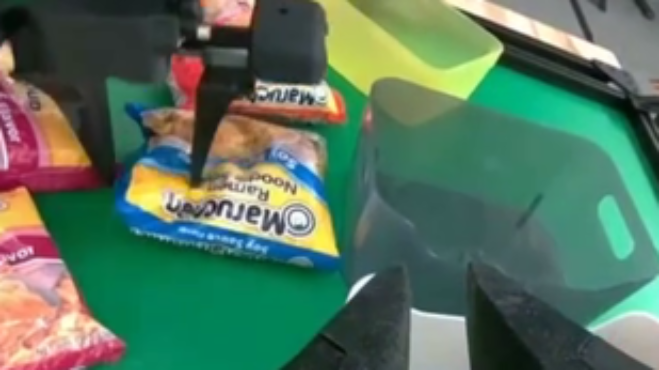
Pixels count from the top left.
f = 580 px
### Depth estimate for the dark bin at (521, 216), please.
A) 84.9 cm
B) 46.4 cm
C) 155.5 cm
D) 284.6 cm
B

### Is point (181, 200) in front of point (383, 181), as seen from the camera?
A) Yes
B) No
A

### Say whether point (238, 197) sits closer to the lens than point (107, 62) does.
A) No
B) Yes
A

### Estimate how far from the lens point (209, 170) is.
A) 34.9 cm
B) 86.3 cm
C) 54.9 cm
A

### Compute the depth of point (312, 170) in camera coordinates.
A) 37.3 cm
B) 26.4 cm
A

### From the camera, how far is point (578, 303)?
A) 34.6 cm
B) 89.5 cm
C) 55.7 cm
A

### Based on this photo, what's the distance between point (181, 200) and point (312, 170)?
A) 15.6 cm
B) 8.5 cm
B

